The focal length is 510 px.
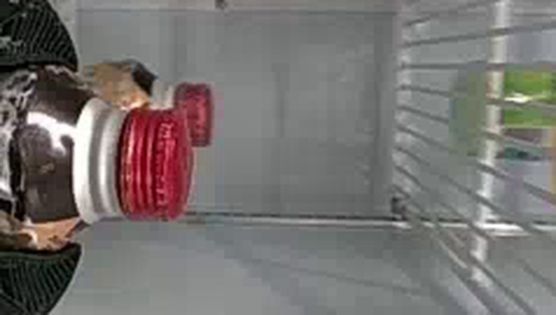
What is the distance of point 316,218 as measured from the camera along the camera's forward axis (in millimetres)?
429

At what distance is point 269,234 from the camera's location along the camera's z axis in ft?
1.31

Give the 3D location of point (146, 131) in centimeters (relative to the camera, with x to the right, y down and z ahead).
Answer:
(-4.2, -0.8, 15.9)

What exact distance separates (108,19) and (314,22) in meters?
0.18

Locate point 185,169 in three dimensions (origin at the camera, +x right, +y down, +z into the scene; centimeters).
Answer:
(-3.2, 0.4, 17.3)

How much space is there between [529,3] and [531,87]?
0.20m

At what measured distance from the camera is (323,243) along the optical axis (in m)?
0.38

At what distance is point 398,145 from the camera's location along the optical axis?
0.43m

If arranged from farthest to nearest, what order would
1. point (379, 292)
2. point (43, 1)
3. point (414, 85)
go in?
point (414, 85) → point (379, 292) → point (43, 1)

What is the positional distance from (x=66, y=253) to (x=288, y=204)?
1.066 ft

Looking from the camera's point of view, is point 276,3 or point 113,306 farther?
point 276,3

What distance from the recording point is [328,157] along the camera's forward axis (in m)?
0.47

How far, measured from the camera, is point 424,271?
336 millimetres

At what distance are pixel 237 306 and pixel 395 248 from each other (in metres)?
0.15

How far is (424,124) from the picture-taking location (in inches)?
16.41

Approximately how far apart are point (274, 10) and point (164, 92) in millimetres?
199

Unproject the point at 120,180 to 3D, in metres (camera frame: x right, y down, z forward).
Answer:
(-0.050, 0.007, 0.158)

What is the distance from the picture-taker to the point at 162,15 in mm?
443

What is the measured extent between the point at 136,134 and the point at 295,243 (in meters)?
0.24

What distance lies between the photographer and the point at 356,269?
33.5 centimetres

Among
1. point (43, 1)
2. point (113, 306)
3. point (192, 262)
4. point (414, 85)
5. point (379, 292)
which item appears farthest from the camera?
point (414, 85)

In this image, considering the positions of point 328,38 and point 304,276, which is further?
point 328,38

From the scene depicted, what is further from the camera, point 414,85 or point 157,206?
point 414,85
